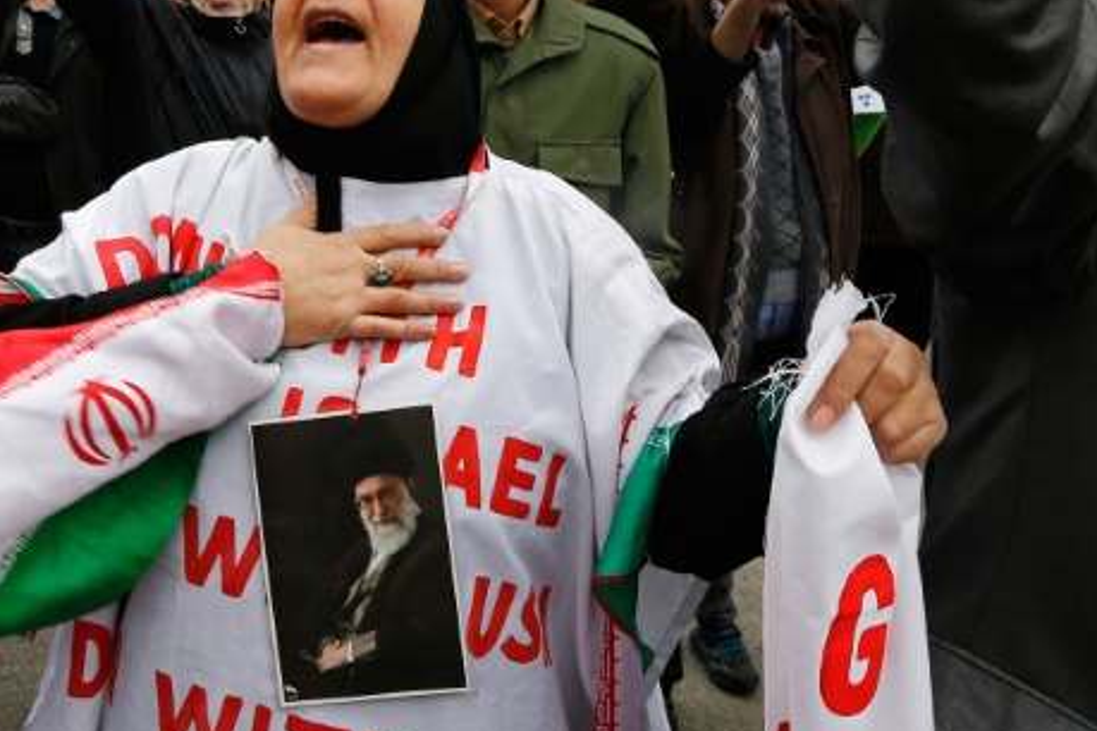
**Where along the depth axis is the man wearing glasses at (534, 27), counting from the camera? Roughly is fine. Tell me briefly.**
Maybe 1.89 meters.

**Looking at this photo, is the placard with cleric photo at (357, 555) farther from the camera than pixel (135, 96)?**
No.

**Tell me how far into the scene pixel (505, 584) sits, measured from the camera. Roughly is fine. Tell me briefly.**
Depth: 1.09 meters.

**Which is the far one, pixel (448, 435) or pixel (792, 569)? Tell me briefly.**
That would be pixel (448, 435).

